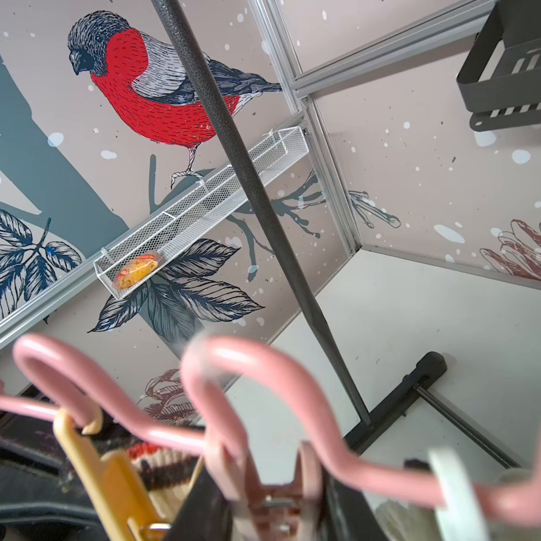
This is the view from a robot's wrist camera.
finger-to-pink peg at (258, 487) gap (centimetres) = 2
